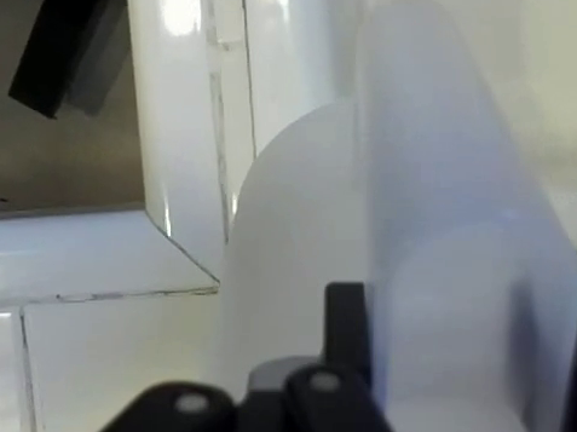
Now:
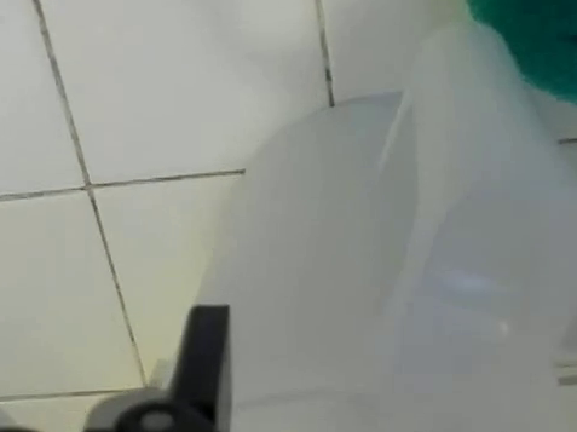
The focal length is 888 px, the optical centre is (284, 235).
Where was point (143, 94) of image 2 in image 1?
hidden
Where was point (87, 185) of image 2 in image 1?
out of view
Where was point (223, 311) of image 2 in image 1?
on the gripper
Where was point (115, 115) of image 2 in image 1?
hidden
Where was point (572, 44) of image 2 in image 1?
out of view
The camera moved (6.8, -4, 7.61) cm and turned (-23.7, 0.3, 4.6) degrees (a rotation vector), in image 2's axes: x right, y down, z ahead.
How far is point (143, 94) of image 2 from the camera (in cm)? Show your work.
In image 1: hidden, so can't triangulate
Estimated depth ≈ 36.5 cm
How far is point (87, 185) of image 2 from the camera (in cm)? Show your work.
In image 1: out of view, so can't triangulate
Estimated depth ≈ 39.0 cm
